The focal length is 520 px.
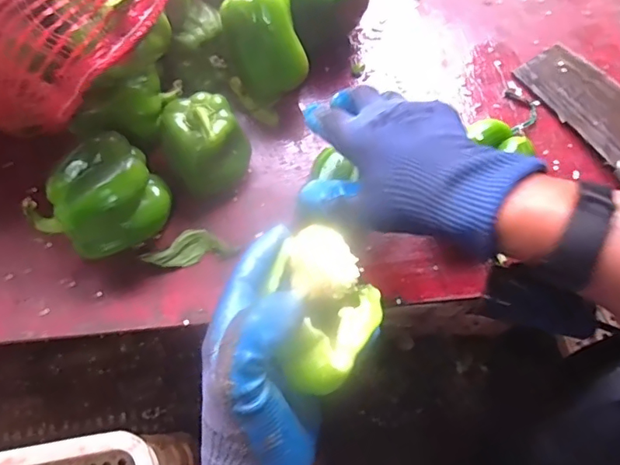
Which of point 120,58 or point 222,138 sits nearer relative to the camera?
point 120,58

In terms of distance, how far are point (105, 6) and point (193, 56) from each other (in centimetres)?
15.4

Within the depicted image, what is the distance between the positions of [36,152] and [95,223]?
14.6cm

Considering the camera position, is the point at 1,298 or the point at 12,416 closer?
the point at 1,298

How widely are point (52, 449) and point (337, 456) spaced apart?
0.39 metres

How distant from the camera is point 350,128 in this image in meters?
0.35

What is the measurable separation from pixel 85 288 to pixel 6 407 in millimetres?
437

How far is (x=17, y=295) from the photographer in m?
0.46

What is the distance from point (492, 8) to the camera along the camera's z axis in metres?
0.57

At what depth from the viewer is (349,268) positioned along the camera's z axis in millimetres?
327

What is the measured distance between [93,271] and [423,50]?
1.316ft

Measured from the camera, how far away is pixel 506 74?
1.768 ft

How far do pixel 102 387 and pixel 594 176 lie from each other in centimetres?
71.5

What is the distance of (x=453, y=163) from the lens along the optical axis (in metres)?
0.34

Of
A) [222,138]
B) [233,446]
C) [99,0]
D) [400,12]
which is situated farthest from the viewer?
[400,12]

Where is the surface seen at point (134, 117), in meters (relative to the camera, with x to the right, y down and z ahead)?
(-0.159, -0.105, 0.470)

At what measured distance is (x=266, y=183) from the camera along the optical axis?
1.655 feet

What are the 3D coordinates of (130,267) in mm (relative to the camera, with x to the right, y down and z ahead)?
(-164, 32, 472)

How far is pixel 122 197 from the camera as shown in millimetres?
421

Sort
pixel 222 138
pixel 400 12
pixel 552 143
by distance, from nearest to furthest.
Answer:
pixel 222 138
pixel 552 143
pixel 400 12

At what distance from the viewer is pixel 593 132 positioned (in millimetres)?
508

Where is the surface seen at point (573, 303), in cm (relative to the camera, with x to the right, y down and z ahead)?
(16.1, 4.3, 31.5)

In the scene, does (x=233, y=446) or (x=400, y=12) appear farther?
(x=400, y=12)
